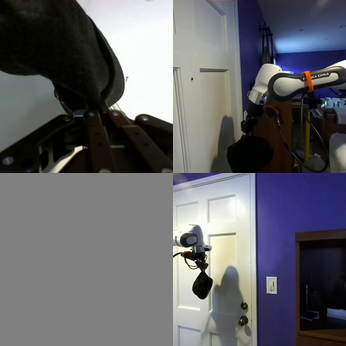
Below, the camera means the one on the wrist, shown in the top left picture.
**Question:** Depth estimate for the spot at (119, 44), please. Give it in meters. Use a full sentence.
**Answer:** Relative to the camera, the spot at (119, 44) sits at a depth of 0.538 meters.

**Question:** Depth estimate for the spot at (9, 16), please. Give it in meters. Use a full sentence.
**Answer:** Relative to the camera, the spot at (9, 16) sits at a depth of 0.106 meters.

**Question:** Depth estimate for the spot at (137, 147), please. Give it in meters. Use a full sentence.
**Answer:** Relative to the camera, the spot at (137, 147) sits at a depth of 0.091 meters.

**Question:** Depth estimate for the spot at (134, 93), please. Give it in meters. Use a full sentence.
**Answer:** Relative to the camera, the spot at (134, 93) sits at a depth of 0.382 meters.

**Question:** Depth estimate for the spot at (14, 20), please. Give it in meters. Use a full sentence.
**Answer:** Relative to the camera, the spot at (14, 20) sits at a depth of 0.107 meters.

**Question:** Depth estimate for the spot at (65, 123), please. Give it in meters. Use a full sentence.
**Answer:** Relative to the camera, the spot at (65, 123) sits at a depth of 0.115 meters.

